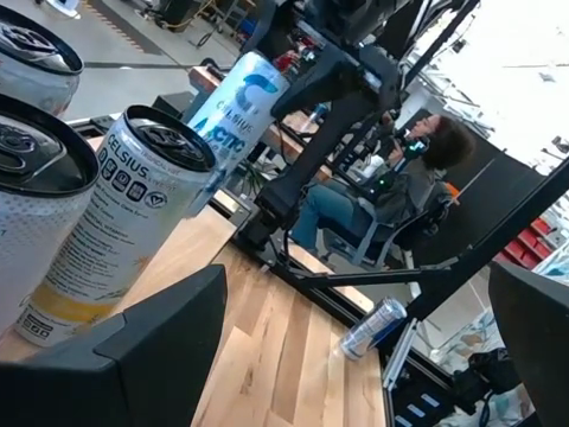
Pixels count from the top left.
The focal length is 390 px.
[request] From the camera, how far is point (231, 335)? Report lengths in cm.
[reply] Close to 58.7 cm.
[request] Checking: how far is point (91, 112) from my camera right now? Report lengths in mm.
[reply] Somewhere near 2647 mm.
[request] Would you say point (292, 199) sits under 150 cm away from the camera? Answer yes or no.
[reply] Yes
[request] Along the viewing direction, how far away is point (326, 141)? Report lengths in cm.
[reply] Its depth is about 65.9 cm.
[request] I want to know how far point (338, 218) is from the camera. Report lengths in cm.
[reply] Close to 229.9 cm.
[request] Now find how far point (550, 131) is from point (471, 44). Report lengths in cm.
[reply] Close to 147.0 cm.
